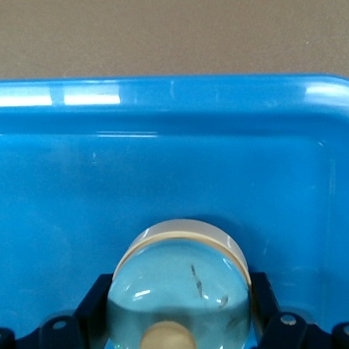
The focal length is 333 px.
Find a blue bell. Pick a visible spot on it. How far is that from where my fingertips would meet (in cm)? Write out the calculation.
Where the fingertips would meet: at (182, 286), depth ≈ 16.4 cm
Blue bell: at (182, 300), depth ≈ 11.8 cm
Ahead = object depth − fingertip depth = 11.8 − 16.4 = -4.6 cm
Right of the fingertips ≈ 0.3 cm
Down from the fingertips ≈ -1.2 cm
Straight-line distance = √(ahead² + right² + down²) = √((-4.6)² + 0.3² + (-1.2)²) = 4.8 cm
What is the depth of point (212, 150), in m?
0.157
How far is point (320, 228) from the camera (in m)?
0.152
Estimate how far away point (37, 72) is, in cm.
17.0
